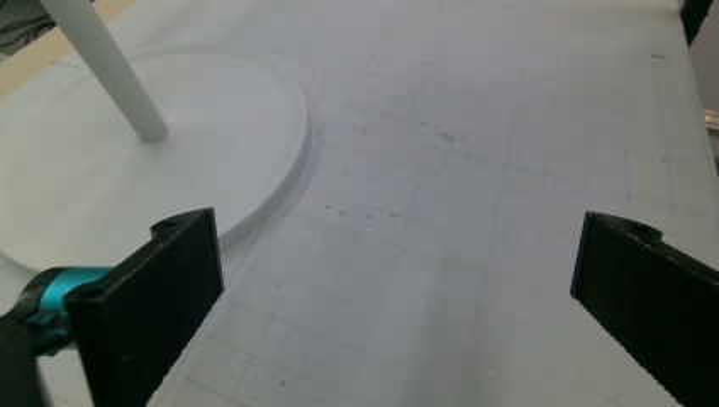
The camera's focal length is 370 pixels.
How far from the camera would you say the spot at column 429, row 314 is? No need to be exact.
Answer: About 18 cm from the camera.
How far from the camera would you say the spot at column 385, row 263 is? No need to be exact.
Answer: About 20 cm from the camera.
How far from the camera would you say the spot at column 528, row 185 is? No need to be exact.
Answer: About 23 cm from the camera.
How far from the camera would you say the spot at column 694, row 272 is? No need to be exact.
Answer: About 6 cm from the camera.
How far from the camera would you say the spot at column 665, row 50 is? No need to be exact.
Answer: About 30 cm from the camera.
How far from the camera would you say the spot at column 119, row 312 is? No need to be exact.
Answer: About 6 cm from the camera.
